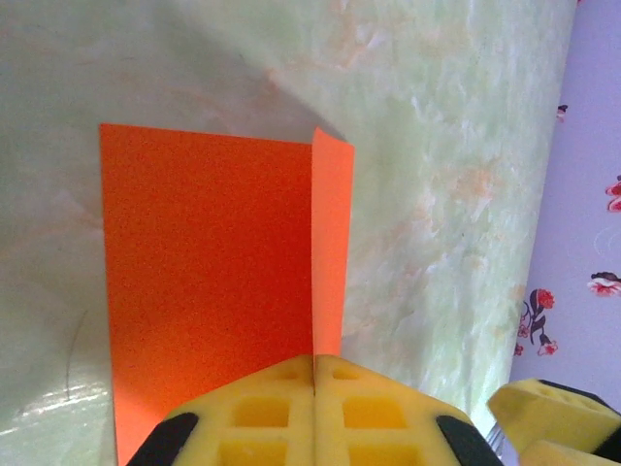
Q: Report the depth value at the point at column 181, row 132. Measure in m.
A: 0.102 m
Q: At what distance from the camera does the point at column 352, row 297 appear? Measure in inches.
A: 7.2 in
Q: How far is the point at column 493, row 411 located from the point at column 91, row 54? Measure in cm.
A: 22.9 cm
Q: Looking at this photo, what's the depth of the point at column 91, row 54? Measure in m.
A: 0.083 m
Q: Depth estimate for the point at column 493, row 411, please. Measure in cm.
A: 20.0 cm
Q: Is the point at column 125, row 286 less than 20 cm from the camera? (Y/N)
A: Y
